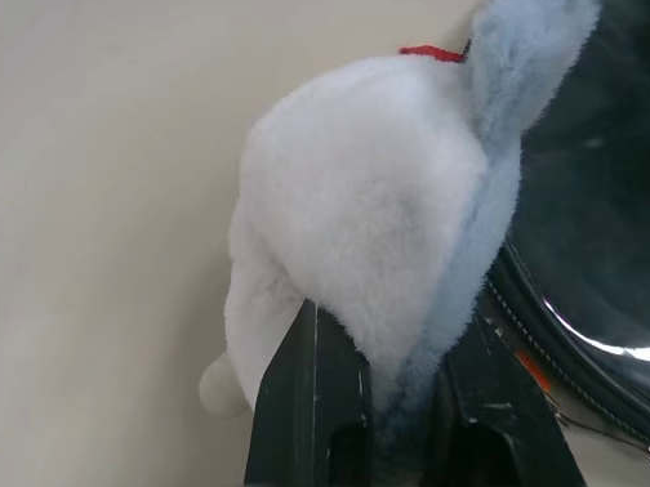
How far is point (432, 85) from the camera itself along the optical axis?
0.075m

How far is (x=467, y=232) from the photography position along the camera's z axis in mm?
65

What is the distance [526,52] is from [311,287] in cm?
4.4

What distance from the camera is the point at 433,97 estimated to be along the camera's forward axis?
7.3cm

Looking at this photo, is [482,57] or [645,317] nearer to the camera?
[482,57]

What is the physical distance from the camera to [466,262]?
0.215 ft

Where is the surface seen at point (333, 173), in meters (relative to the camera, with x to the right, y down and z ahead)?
(0.001, -0.011, 0.080)

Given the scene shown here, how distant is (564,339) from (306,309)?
0.067 m

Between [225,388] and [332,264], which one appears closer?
[332,264]

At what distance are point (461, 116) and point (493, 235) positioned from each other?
17mm

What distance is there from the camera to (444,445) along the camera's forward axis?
0.063 meters

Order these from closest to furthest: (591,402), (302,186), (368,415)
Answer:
(368,415)
(302,186)
(591,402)

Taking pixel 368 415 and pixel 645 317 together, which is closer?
pixel 368 415

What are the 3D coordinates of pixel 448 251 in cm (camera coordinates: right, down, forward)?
(1.6, 0.1, 6.4)

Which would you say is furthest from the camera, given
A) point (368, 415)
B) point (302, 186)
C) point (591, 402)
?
point (591, 402)

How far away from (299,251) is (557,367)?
0.069m

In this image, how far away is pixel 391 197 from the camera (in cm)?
7.0

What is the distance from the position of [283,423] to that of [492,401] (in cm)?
2.6

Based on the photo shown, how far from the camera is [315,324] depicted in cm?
7.3

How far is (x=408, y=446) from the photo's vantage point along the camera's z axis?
69 millimetres

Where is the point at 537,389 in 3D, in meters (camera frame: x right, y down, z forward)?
(0.027, 0.018, 0.063)

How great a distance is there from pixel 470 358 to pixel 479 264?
0.041ft

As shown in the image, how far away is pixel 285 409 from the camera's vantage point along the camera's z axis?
6.2cm
